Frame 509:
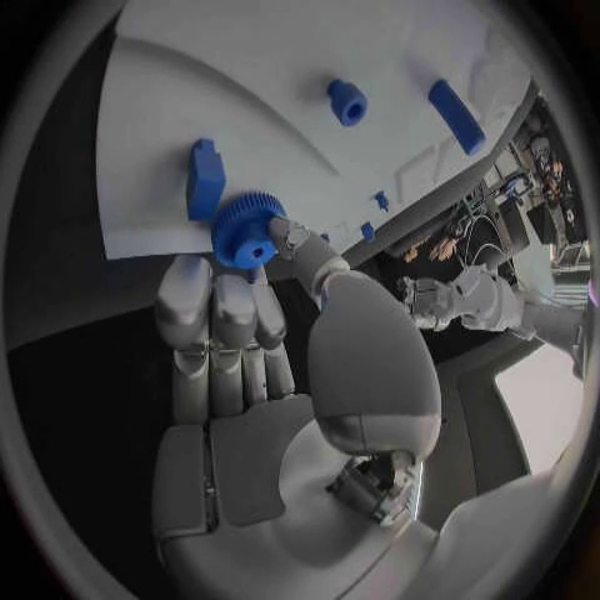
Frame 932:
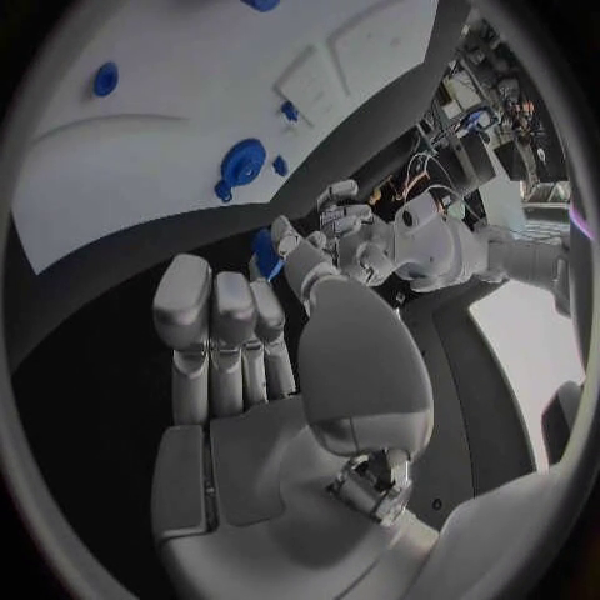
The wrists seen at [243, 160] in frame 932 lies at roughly 6.5 inches from the camera.
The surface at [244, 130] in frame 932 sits 5.6 inches from the camera.
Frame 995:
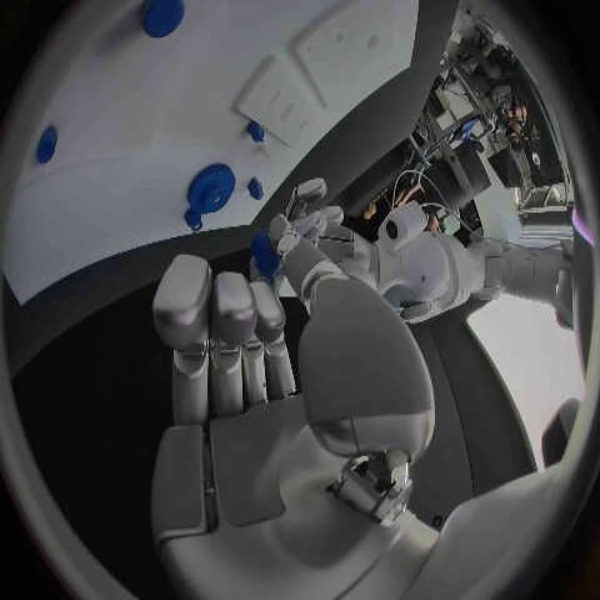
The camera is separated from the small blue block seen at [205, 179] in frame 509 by 2.0 inches.
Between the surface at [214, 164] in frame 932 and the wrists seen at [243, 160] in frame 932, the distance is 1.3 inches.
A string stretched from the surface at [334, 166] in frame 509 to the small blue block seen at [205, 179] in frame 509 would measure 3.9 inches.
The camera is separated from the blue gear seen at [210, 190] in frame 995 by 6.2 inches.
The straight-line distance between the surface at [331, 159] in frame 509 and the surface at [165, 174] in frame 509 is 4.1 inches.
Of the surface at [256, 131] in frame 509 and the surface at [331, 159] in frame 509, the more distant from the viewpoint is the surface at [331, 159] in frame 509.
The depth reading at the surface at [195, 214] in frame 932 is 8.8 inches.
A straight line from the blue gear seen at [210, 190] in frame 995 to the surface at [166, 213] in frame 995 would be 2.3 inches long.
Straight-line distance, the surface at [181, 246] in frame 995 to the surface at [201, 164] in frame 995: 5.9 inches.
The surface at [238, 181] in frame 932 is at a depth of 7.3 inches.
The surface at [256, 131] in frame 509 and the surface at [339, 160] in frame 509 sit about 2.6 inches from each other.
